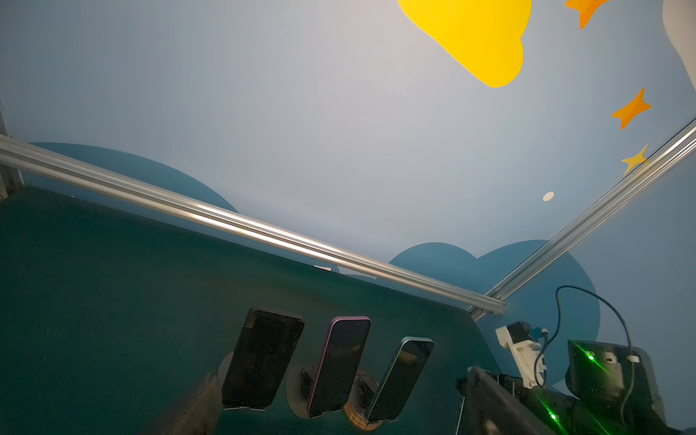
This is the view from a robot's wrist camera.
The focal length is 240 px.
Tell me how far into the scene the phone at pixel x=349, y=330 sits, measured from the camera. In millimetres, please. Approximately 339 millimetres.
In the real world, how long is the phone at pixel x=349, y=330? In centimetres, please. Approximately 14.2 centimetres.
